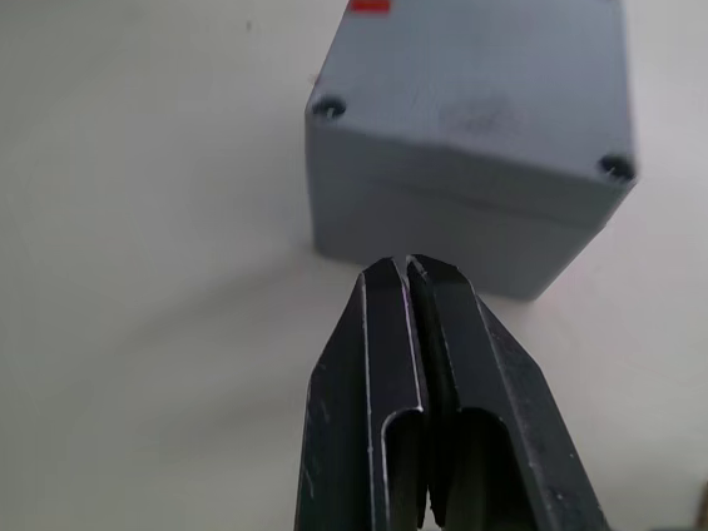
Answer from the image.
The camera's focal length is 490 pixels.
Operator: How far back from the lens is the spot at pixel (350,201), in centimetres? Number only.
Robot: 12.5
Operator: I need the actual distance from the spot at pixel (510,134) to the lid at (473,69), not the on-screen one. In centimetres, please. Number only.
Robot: 2.1
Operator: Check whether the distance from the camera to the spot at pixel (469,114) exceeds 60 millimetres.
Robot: yes
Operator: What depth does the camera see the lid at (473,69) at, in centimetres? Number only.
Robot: 11.2
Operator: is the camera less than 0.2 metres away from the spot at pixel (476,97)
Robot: yes
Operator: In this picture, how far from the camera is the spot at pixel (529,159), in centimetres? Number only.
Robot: 10.1
